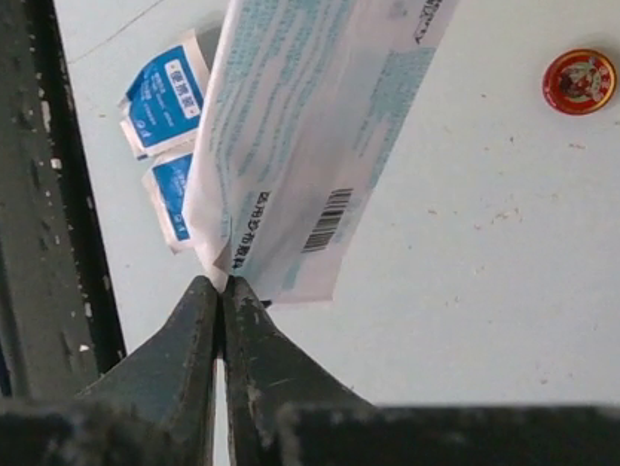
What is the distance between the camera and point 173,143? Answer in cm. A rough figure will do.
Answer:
30 cm
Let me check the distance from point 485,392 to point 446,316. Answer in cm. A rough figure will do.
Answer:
4 cm
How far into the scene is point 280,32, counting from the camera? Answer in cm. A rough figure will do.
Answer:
11 cm
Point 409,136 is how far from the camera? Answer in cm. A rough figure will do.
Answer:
29 cm
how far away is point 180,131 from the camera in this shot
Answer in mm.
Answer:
294 mm
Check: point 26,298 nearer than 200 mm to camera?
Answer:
nope
